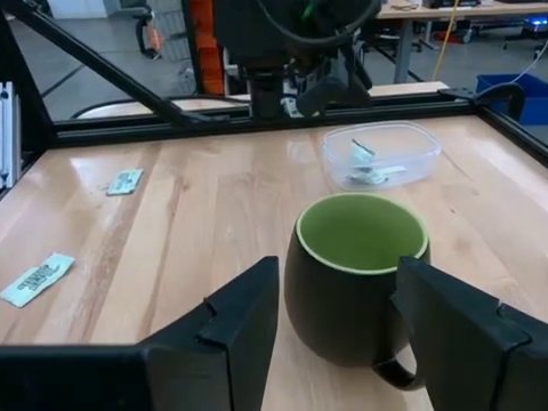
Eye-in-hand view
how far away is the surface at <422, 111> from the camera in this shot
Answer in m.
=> 0.623
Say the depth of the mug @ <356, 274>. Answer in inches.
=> 8.0
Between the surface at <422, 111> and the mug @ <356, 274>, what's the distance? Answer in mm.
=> 512
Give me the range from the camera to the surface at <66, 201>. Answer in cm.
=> 48.1
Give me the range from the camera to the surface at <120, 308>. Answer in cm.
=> 33.2
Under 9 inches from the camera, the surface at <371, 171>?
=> no
